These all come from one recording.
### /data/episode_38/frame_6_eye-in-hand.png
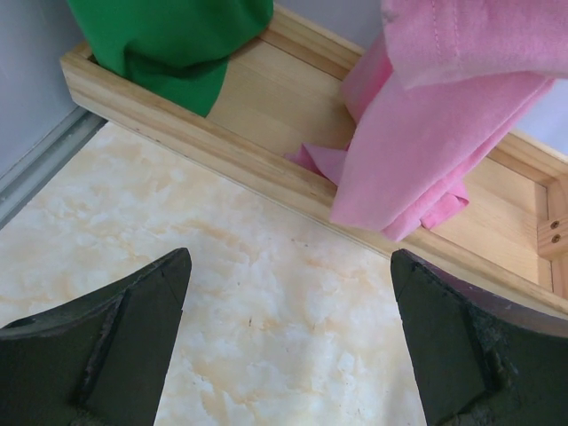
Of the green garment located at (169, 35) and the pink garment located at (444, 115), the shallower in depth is the pink garment.
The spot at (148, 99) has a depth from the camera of 309 mm.
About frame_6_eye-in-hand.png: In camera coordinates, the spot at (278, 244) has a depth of 331 mm.
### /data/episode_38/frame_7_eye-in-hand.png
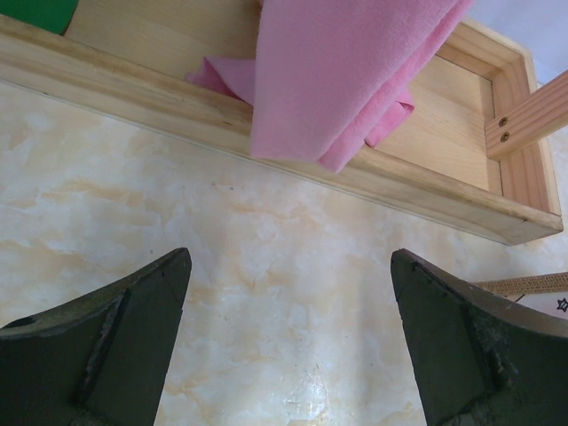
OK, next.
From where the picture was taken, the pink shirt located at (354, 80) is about 129 mm away.
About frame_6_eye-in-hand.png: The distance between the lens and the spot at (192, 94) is 368 mm.
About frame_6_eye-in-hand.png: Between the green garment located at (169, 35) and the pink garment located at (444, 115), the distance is 255 mm.
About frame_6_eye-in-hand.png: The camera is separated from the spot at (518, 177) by 467 mm.
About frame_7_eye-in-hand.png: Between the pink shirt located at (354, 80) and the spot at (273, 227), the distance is 162 mm.
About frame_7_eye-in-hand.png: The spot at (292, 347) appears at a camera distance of 248 mm.
